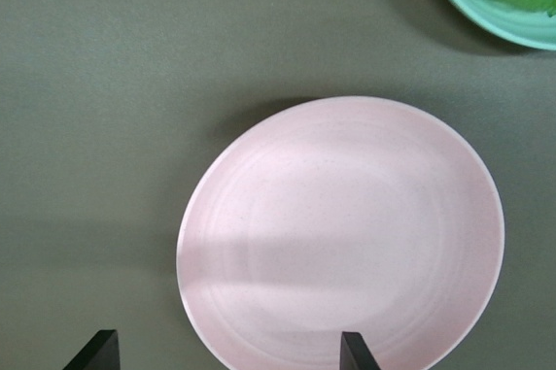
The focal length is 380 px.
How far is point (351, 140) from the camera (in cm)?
22.7
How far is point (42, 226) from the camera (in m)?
0.247
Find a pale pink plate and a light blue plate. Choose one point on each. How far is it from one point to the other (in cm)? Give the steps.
Pale pink plate: pixel (348, 215), depth ~ 24.6 cm
Light blue plate: pixel (529, 28), depth ~ 20.6 cm
Offset across the image ~ 13.7 cm
Depth offset = 24.6 - 20.6 = 4.0 cm
Straight-line distance = sqrt(offset across the image**2 + depth offset**2) = sqrt(13.7**2 + 4.0**2) = 14.3 cm
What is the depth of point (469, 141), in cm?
23.7
